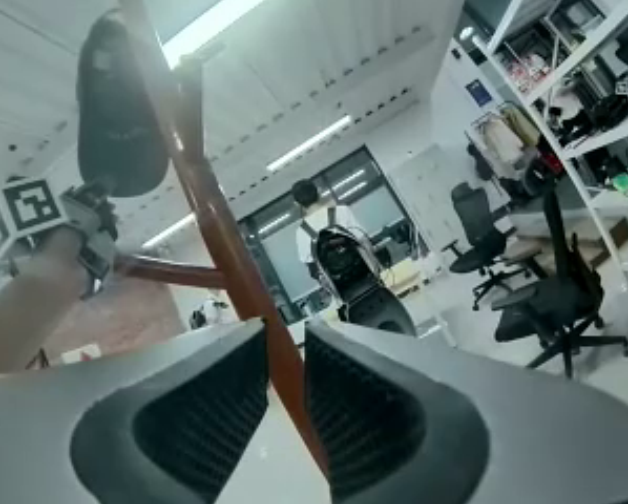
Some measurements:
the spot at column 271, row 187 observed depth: 5.5 m
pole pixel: column 236, row 276
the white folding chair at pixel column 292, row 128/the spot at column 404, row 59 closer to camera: white folding chair not visible
